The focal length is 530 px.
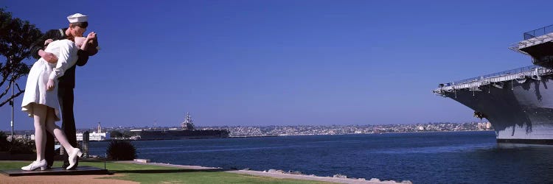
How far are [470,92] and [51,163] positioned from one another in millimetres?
56390

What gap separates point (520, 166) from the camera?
127 feet

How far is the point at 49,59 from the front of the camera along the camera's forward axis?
13.3 m

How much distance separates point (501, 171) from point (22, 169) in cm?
3117

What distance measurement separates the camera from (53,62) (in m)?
13.4

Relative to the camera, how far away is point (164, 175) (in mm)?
14273

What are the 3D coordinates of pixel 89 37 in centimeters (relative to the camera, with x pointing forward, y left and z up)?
(1393, 490, 144)

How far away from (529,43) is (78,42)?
44.0 meters

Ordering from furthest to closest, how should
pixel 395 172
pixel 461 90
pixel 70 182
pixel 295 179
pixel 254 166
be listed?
pixel 461 90 → pixel 254 166 → pixel 395 172 → pixel 295 179 → pixel 70 182

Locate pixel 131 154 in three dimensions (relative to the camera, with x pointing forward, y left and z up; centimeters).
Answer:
(2930, 799, -348)

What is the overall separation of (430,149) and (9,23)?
60980 mm

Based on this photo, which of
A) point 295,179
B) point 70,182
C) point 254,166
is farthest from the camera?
point 254,166

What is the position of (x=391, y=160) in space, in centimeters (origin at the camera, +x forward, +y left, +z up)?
(5197, -1122, -675)

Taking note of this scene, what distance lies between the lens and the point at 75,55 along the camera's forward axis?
13625 millimetres

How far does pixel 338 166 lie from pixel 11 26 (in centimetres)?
2721

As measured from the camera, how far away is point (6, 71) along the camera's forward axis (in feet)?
110

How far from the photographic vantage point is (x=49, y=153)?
14.2 m

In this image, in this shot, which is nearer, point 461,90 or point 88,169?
point 88,169

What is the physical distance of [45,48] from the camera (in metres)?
14.0

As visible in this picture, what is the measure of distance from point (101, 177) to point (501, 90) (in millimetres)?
52956

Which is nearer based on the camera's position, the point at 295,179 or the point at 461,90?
the point at 295,179

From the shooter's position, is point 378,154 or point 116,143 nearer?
point 116,143

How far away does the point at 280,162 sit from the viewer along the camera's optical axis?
178 feet
